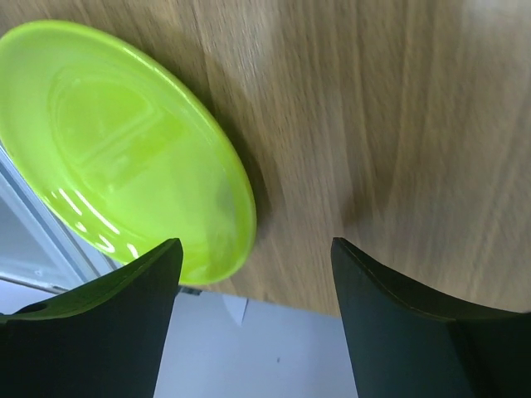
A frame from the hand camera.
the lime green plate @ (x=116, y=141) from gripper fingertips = 0.09 metres
